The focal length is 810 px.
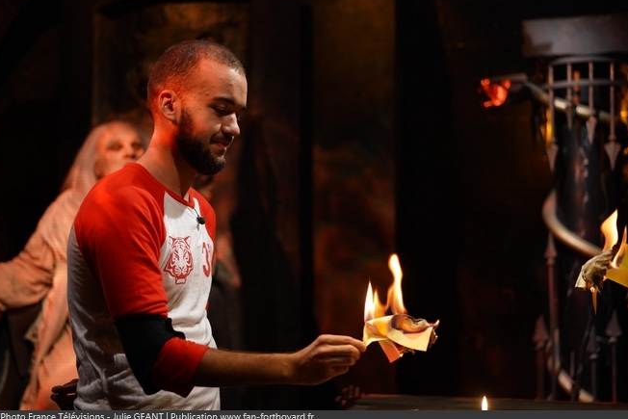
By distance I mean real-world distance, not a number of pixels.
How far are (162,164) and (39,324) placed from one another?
93.2 inches

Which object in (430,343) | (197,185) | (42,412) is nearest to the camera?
(430,343)

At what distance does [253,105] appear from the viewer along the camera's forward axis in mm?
3898

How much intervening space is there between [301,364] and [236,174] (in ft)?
7.90

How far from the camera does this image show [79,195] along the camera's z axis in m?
3.79

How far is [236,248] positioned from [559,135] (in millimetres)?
1711

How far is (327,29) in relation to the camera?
13.5 ft

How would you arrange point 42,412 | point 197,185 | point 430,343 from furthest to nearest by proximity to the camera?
point 197,185, point 42,412, point 430,343

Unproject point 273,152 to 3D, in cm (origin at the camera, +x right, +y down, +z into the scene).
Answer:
(-20, -28, 397)

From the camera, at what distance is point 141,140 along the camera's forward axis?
3837 millimetres

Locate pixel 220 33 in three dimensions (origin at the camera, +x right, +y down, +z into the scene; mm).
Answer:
(-461, -865, 3967)

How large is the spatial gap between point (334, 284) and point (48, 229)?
1.41 metres

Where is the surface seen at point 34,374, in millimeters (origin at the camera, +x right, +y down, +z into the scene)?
(-1309, 770, 3783)

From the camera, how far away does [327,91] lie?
410cm

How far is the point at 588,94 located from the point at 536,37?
41cm

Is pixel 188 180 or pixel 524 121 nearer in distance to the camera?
pixel 188 180

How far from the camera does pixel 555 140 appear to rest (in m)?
4.04

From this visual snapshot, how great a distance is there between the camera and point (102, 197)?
1697 mm

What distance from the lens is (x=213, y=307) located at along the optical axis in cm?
380

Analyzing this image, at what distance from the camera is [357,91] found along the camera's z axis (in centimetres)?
404

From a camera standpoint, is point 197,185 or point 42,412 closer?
point 42,412

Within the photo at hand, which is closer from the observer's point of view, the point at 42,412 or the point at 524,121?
the point at 42,412

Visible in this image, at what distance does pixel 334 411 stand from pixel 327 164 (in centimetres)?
199
